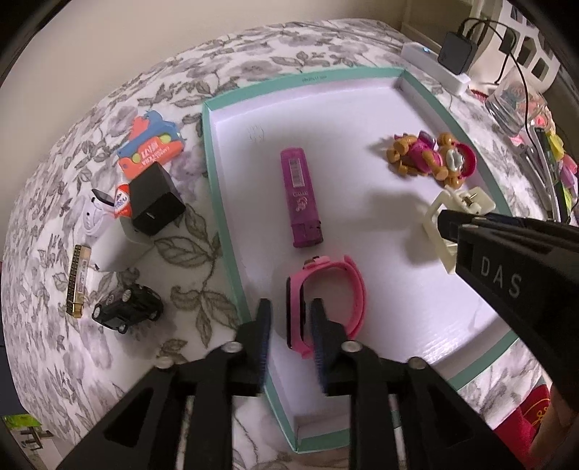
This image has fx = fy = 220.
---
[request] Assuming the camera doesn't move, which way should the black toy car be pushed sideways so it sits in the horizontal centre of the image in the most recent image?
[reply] right
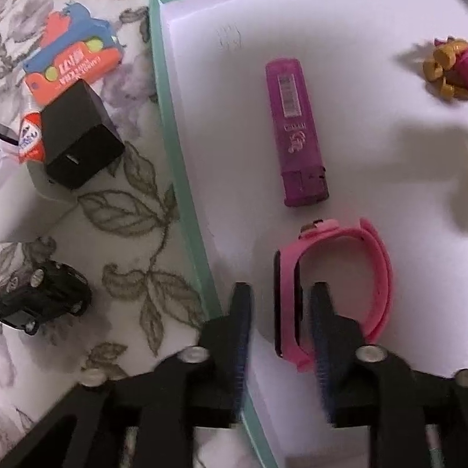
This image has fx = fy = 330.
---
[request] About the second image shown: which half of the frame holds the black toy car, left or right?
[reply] left
